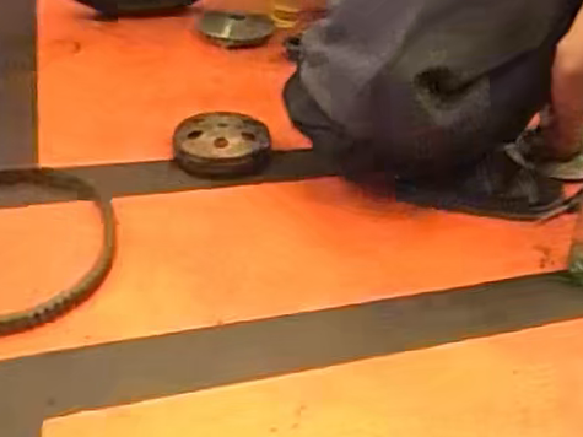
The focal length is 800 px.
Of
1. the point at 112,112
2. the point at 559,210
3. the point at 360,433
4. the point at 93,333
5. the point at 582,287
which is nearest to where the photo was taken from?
the point at 360,433

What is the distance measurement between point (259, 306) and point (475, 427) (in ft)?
1.03

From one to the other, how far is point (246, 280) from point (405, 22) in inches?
15.94

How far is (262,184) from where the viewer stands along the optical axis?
1.27 metres

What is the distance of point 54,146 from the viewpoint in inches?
67.52

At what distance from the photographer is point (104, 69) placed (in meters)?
1.75

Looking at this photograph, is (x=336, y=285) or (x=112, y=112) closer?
(x=336, y=285)

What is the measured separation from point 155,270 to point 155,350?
125 millimetres

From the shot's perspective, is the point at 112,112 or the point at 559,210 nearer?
the point at 559,210

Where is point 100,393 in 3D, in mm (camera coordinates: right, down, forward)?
(-207, 192, 929)

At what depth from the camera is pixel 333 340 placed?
1.00m

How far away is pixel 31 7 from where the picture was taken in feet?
5.88

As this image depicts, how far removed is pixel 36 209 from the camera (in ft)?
4.00

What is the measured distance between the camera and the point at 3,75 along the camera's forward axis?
1636 millimetres

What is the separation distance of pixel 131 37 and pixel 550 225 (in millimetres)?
994

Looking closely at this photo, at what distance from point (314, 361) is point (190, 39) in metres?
0.97

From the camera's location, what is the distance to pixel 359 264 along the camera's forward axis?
3.583ft

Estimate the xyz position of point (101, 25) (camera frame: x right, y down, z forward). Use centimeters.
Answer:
(-40.0, -41.2, 176.2)

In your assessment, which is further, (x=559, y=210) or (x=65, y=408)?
(x=559, y=210)

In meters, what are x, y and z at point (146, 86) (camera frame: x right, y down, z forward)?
(-0.294, -0.272, 1.694)

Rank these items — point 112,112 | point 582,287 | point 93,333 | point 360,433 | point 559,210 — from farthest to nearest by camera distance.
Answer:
point 112,112 → point 559,210 → point 582,287 → point 93,333 → point 360,433

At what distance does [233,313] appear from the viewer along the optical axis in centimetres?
103.1

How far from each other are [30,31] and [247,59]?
1.593 feet
